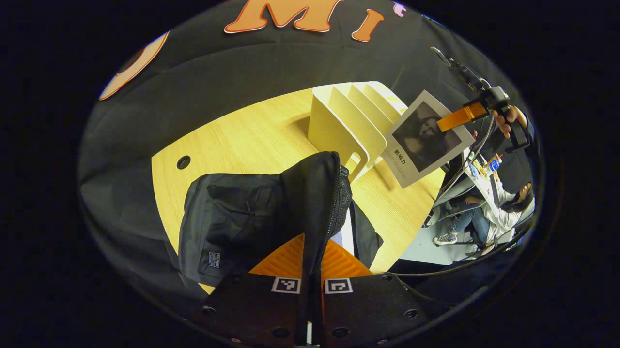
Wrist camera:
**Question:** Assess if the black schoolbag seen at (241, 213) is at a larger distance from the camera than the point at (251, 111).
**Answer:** no

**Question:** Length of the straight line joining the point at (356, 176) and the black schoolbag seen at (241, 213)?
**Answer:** That's roughly 29.8 cm.

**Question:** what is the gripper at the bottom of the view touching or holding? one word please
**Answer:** bag

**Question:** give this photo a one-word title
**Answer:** packing

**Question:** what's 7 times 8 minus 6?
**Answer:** 7 times 8 minus 6 is 50.

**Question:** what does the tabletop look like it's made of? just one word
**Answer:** wood

